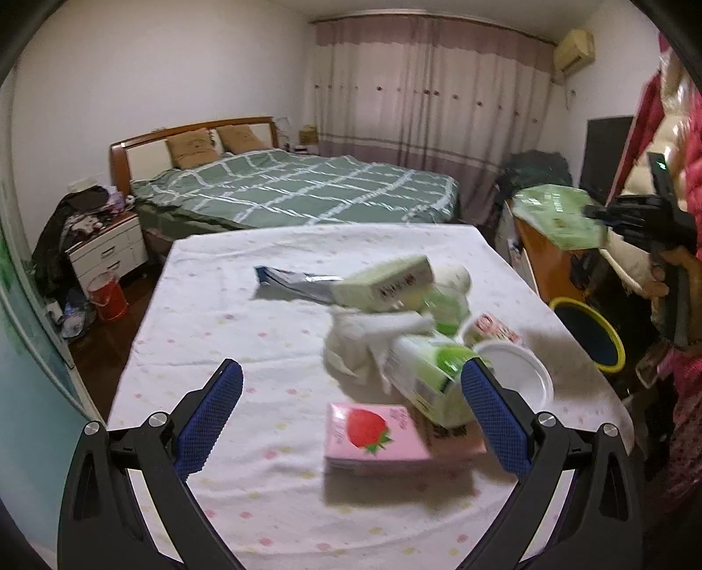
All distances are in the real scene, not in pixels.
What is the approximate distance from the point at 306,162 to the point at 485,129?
195.7 cm

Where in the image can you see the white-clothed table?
[246, 316]

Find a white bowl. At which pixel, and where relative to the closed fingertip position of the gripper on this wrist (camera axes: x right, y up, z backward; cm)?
[522,373], offset (17.6, -5.0, -9.1)

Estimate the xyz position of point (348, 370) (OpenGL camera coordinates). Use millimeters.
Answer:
(0, -78, -253)

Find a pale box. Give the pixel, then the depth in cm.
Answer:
(386,281), 25.1 cm

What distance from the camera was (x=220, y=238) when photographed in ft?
1.494

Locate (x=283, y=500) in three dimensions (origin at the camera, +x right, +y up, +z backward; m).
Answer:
(-0.049, -0.160, -0.154)

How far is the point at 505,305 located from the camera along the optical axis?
0.375 m

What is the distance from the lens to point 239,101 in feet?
7.013

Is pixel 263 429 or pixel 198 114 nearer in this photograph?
pixel 263 429

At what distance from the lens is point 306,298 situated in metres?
0.361

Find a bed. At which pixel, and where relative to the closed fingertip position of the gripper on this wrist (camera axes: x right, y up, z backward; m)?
(299,189), offset (-0.281, 0.608, -1.319)

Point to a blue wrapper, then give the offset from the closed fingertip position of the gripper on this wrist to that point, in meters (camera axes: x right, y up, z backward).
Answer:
(290, 281), offset (-0.078, 0.046, -0.226)

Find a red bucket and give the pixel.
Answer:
[108, 294]

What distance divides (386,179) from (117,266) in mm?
1978

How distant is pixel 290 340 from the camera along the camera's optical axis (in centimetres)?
29.6

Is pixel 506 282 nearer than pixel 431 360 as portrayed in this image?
No

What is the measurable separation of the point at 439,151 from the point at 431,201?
5.631ft

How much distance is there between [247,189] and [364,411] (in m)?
1.551

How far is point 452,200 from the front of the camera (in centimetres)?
164.2

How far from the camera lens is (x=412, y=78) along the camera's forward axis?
7.532 ft

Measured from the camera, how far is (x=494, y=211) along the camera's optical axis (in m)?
2.468

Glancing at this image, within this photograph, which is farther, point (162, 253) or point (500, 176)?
point (500, 176)
